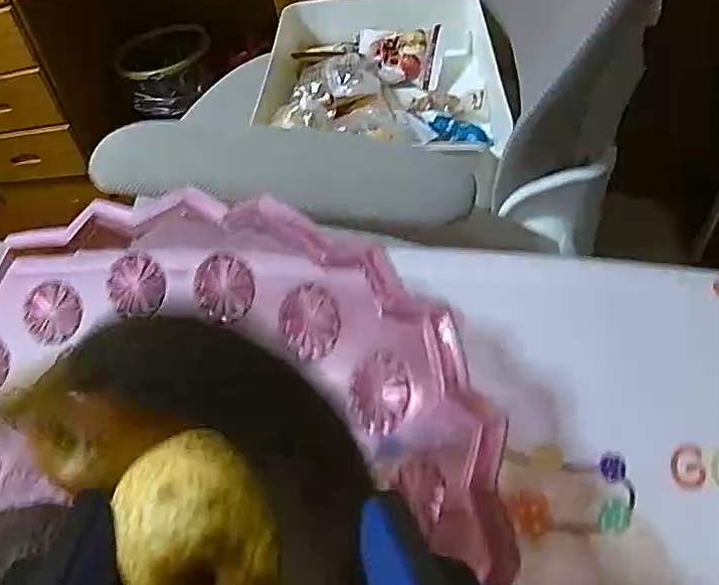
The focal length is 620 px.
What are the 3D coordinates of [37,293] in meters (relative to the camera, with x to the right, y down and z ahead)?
(-0.149, -0.001, 0.259)

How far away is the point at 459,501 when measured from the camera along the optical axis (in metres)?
0.182

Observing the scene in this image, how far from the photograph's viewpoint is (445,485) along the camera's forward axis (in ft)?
0.624

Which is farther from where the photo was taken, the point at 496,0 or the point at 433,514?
the point at 496,0

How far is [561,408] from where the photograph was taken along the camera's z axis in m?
0.264

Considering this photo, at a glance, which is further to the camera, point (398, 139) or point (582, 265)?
point (398, 139)

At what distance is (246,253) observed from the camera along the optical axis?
10.11 inches

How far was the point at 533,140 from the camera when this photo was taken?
40.1cm

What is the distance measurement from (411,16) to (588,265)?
0.531m

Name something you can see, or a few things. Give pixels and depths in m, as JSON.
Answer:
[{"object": "pear", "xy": [196, 518], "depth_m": 0.168}]

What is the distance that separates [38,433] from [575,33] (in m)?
0.367

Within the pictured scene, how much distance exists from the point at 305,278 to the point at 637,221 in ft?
2.142

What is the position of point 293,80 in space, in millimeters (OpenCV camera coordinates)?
(-70, -248, 686)

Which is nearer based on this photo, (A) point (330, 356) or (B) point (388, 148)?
(A) point (330, 356)

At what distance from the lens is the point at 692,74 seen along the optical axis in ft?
2.004

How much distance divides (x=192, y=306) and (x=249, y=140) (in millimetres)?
134

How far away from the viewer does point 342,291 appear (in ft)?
0.784

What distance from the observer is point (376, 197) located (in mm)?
341
